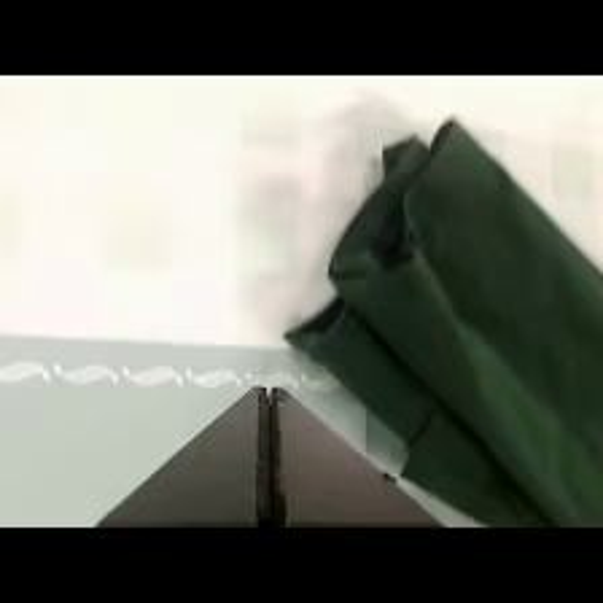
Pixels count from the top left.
From the lens, point [133, 340] is about 348 mm away.
The estimated distance from point [491, 348] to point [216, 294] is 160 mm.
The straight-line distance between point [176, 337] and point [502, 281] is 192 mm.
The distance from the camera to point [179, 251] is 362 mm.
Going straight from point [179, 251] to point [270, 337] covers 71 mm.
The camera sees point [270, 337] at a depth of 374 mm.
Point [502, 281] lies at roughly 381 mm from the camera.
